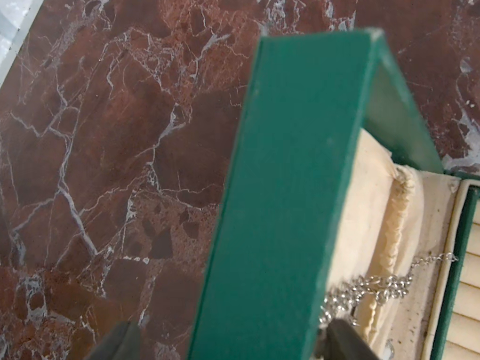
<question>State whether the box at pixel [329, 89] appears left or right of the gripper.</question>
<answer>right</answer>
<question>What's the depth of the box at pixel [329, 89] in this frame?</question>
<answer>64 millimetres</answer>
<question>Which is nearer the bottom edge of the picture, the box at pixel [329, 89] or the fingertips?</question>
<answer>the fingertips</answer>
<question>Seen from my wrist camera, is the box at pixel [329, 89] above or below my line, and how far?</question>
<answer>71 millimetres up</answer>
